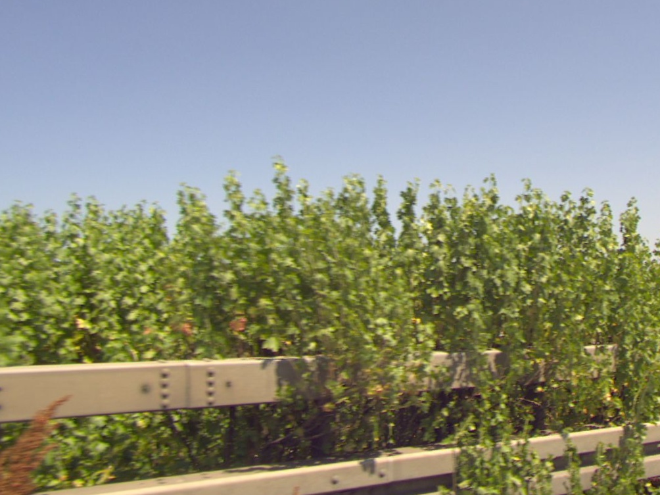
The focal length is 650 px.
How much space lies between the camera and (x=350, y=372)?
2637 mm

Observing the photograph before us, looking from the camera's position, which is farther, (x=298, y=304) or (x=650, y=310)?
(x=650, y=310)

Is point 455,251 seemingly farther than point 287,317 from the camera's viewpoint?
Yes

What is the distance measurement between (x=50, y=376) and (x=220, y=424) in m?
0.73

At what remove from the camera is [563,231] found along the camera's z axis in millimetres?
3647

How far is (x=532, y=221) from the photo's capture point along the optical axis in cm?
338

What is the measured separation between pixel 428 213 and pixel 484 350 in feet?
2.39

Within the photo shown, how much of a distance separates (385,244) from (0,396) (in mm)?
1745

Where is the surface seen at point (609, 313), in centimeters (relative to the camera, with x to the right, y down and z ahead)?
(150, 33, 331)

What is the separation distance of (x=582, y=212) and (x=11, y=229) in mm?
3144

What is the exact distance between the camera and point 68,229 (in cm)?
413

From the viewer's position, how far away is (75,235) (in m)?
3.85

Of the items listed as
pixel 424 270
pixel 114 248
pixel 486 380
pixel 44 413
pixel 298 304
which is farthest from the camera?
pixel 114 248

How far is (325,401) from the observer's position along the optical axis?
2.75 m

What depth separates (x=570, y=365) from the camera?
3.30m

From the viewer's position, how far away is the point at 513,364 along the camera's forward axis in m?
3.12

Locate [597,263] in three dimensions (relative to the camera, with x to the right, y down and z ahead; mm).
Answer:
(1451, 76, 3354)

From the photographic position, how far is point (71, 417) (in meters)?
2.50

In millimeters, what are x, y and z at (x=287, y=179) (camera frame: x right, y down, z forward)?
(-202, -323, 3321)

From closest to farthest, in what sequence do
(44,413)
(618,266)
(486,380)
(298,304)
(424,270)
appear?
(44,413) < (298,304) < (486,380) < (424,270) < (618,266)

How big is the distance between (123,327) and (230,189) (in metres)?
0.98

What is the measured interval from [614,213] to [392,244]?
1697 mm

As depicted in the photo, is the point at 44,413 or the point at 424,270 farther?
the point at 424,270
